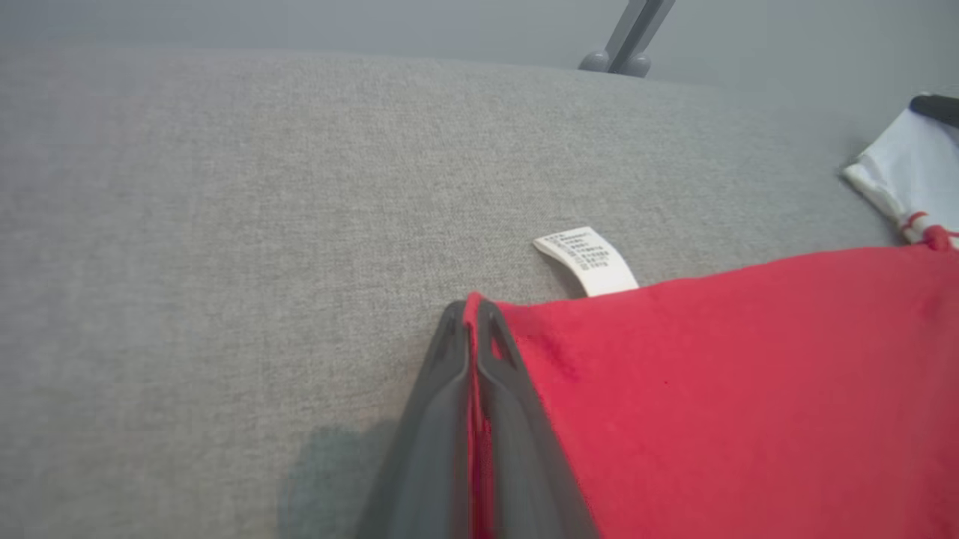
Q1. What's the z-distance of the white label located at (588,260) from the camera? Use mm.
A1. 126 mm

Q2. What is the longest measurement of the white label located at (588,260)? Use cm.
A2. 3.1 cm

